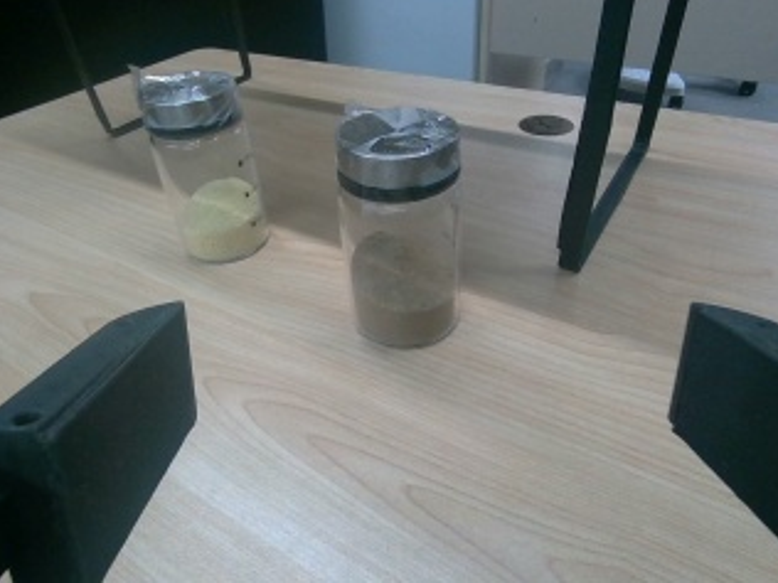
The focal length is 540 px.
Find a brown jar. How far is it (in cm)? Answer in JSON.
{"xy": [400, 227], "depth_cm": 28.1}
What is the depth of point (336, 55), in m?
1.940
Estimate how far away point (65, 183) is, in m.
0.555
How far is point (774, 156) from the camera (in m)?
0.501
